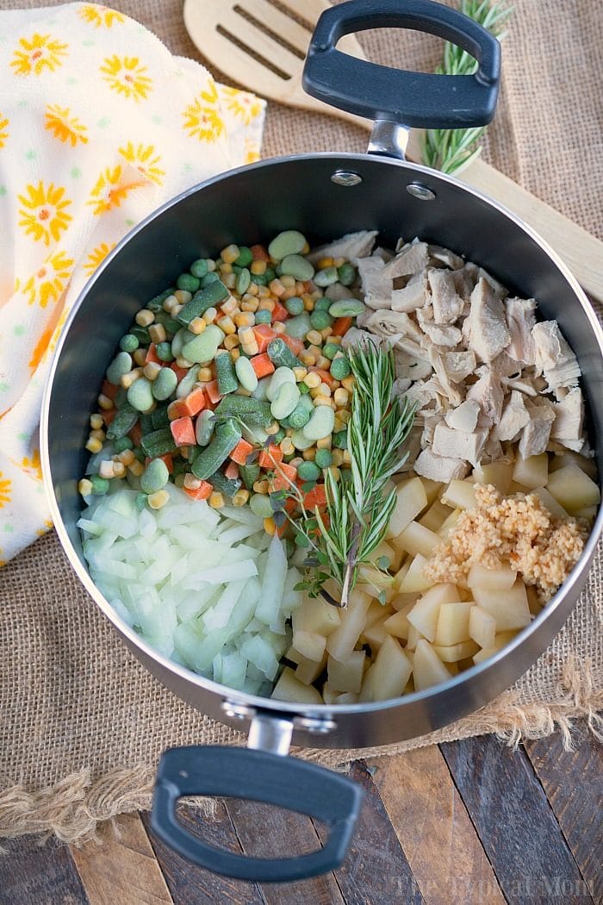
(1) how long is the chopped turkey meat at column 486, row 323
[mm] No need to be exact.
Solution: I'd say 36 mm.
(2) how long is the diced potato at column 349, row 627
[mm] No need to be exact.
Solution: I'd say 31 mm.
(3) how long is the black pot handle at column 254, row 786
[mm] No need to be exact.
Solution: I'd say 73 mm.
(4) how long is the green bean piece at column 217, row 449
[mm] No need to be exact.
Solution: I'd say 41 mm.
